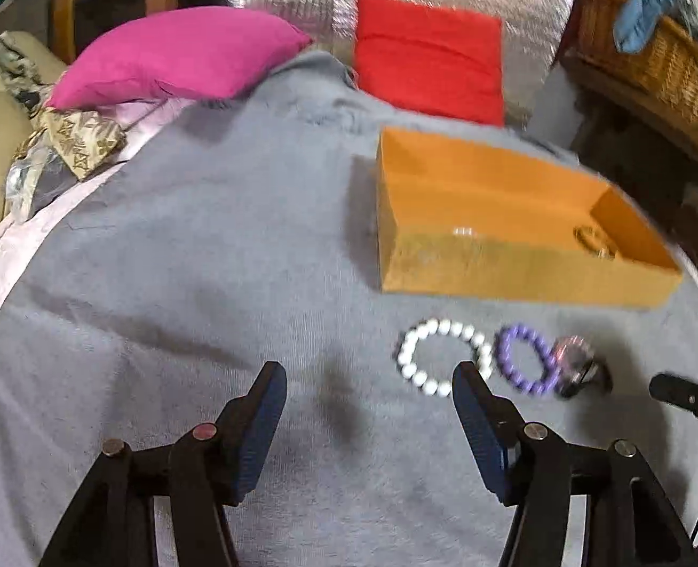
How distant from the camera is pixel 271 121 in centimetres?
44.1

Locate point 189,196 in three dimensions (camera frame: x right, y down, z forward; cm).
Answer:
(-17.5, -9.5, 32.0)

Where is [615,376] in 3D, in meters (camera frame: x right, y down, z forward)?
(0.233, 0.083, 0.208)

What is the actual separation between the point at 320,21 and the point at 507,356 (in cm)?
94.3

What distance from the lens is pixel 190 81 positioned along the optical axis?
30.2 cm

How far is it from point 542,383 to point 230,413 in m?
0.214

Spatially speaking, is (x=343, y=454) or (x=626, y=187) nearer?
(x=343, y=454)

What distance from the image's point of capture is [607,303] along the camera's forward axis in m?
0.257

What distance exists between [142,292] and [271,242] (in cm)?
12.2

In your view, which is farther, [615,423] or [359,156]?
[359,156]

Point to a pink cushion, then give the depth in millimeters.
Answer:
(175, 54), 297 millimeters

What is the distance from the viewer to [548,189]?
0.379 meters

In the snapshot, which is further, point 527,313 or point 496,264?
point 527,313

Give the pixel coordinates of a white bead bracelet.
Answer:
[442, 356]

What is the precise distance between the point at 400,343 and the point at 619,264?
0.210 metres

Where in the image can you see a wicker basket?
(650, 51)

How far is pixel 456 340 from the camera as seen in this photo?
231 mm

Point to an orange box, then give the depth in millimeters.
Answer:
[517,270], 228 millimeters

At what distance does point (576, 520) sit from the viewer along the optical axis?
0.436 feet

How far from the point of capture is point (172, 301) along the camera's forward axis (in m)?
0.226

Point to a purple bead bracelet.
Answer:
(525, 359)

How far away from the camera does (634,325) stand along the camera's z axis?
253 mm

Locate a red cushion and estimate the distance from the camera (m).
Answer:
[429, 59], 0.646 m
